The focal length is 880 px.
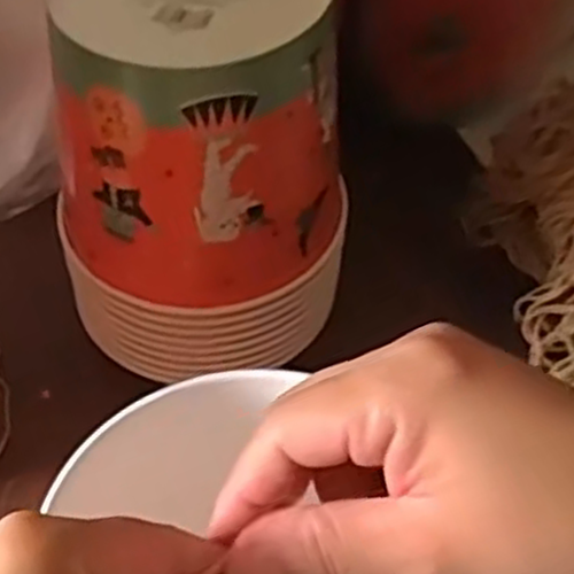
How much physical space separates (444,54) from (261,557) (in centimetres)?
44.0

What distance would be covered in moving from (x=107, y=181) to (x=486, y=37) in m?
0.286

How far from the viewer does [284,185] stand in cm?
43.1

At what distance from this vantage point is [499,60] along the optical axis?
0.603 meters

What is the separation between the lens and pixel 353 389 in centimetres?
22.1

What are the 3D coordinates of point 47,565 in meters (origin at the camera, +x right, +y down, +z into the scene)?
(-0.055, 0.064, 0.192)

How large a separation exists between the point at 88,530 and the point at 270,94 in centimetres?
24.0

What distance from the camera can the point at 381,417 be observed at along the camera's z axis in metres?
0.218

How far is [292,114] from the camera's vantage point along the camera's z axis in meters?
0.405

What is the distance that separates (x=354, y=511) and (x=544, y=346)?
331 millimetres

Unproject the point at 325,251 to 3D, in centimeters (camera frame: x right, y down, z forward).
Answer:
(2.0, -1.8, 49.5)

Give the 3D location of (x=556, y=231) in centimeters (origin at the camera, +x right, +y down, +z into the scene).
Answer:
(15.1, -2.9, 53.0)

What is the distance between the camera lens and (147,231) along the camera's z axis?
1.412 ft

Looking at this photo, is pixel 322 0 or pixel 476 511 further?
pixel 322 0

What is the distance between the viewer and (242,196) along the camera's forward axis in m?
0.420

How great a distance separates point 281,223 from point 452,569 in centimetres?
25.8

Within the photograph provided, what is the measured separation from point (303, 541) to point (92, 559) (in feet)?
0.186

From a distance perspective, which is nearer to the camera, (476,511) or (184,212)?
(476,511)

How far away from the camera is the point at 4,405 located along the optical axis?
1.626 ft

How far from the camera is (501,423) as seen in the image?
212 millimetres
